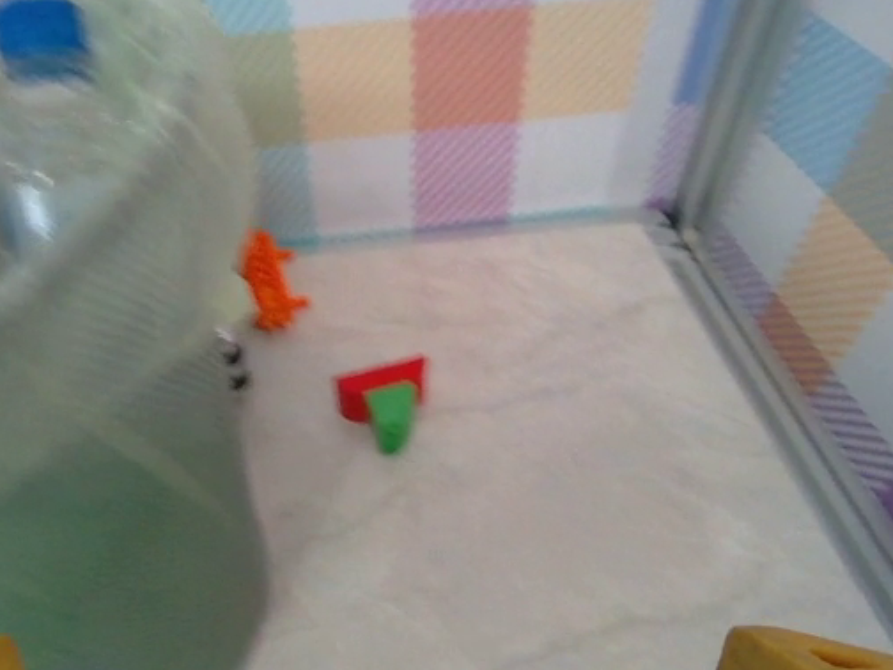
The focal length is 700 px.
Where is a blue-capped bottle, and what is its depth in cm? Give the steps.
Position in the image: (55, 132)
Edges: (1, 124), (109, 116)
Size in pixels = sqrt((109 - 1)^2 + (124 - 116)^2) = 108 px
True size ≈ 3.9 cm
Depth = focal length * true size / size in pixels = 700 * 3.9 / 108 = 25.3 cm
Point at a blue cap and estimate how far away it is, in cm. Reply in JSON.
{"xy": [36, 25], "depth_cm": 24.1}
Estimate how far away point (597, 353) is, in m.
0.501
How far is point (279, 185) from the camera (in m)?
0.588
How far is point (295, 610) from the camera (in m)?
0.388
